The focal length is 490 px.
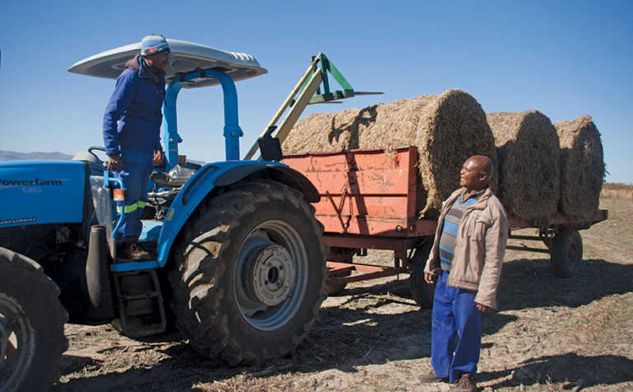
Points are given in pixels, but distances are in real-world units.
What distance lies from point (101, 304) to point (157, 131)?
55.3 inches

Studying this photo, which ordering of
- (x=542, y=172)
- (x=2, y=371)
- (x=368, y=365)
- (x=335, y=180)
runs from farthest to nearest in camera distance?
1. (x=542, y=172)
2. (x=335, y=180)
3. (x=368, y=365)
4. (x=2, y=371)

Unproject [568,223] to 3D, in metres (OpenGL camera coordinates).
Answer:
(4.32, -0.47, -8.48)

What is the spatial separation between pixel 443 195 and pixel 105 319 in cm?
392

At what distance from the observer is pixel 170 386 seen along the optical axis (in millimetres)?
3393

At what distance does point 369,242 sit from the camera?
6016mm

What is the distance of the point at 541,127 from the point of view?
7.58m

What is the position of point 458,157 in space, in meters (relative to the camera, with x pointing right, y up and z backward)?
(1.76, 0.47, -6.11)

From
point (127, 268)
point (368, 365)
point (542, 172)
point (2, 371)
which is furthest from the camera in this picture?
point (542, 172)

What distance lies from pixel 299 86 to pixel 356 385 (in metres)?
4.28

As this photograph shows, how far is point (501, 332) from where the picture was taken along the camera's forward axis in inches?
202

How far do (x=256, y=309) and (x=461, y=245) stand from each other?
1681mm

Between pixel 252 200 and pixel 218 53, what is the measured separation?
4.75ft

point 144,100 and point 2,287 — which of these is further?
point 144,100

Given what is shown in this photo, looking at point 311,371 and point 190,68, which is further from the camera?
point 190,68

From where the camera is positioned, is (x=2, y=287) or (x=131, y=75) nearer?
(x=2, y=287)

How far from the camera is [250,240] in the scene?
403cm

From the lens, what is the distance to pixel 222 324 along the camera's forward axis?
136 inches

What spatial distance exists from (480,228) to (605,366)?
70.5 inches

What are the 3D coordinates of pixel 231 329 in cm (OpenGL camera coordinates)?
(-61, -96, -354)

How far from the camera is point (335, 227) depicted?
6.24m

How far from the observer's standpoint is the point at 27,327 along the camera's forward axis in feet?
9.20

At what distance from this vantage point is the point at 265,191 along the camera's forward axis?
12.9 ft
